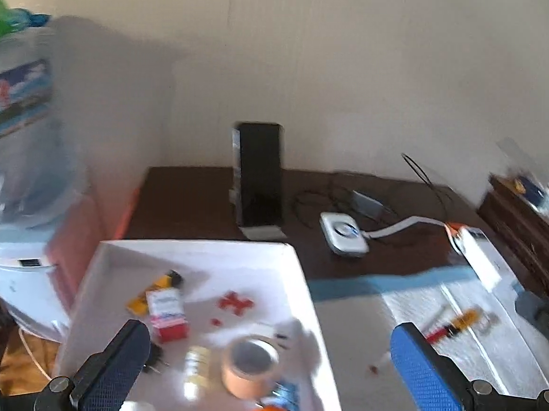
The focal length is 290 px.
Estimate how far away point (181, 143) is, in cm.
61.8
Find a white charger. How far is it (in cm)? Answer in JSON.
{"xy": [343, 234], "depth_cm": 45.9}
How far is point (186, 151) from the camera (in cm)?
63.3
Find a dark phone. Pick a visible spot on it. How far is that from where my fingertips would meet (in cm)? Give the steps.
Where the fingertips would meet: pixel (269, 323), depth ≈ 13.1 cm
Dark phone: pixel (258, 182), depth ≈ 43.1 cm
Ahead = object depth − fingertip depth = 43.1 − 13.1 = 30.0 cm
Right of the fingertips ≈ -1.7 cm
Down from the fingertips ≈ -13.3 cm
Distance = √(ahead² + right² + down²) = √(30.0² + (-1.7)² + (-13.3)²) = 32.9 cm
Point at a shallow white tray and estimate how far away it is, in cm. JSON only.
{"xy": [274, 250], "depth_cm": 37.9}
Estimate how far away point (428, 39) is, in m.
0.50
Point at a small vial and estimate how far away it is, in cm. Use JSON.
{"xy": [197, 365], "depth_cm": 25.2}
